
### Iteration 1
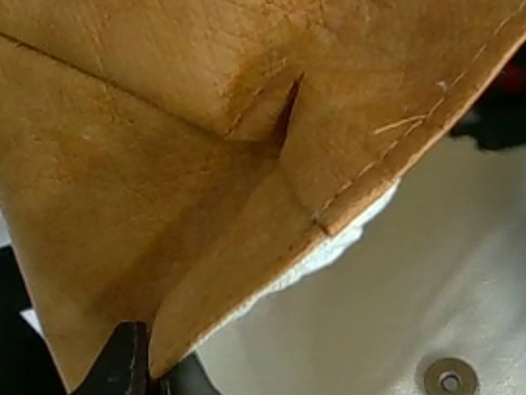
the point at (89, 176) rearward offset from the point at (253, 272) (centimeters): 2

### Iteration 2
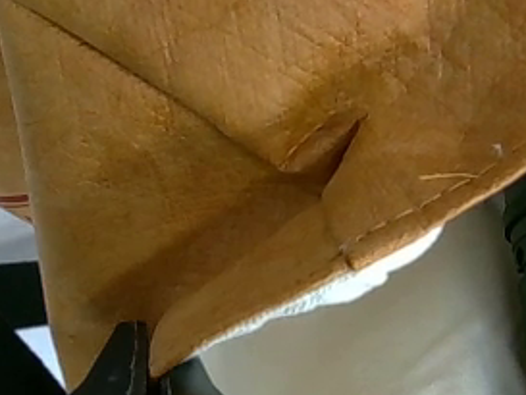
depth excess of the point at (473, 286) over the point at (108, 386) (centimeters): 17
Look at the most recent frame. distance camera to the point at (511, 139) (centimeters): 11
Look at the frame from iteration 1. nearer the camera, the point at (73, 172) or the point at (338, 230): point at (338, 230)

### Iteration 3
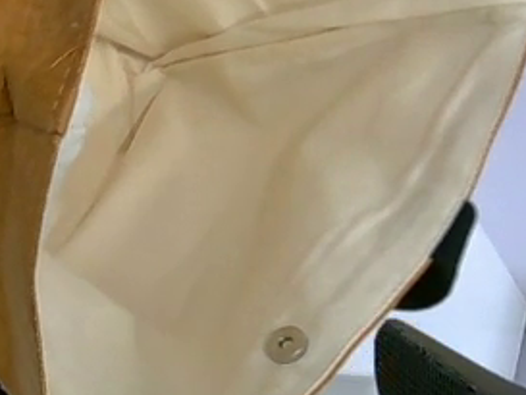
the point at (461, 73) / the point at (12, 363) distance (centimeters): 25
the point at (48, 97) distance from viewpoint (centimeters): 17
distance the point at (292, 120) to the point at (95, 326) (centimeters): 18
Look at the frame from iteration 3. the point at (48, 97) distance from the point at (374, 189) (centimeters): 20
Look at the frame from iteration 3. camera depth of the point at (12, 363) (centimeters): 20
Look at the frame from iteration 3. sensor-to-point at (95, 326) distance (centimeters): 30
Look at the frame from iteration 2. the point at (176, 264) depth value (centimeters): 13
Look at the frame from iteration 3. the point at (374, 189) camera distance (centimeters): 34
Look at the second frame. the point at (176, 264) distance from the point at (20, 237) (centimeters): 25
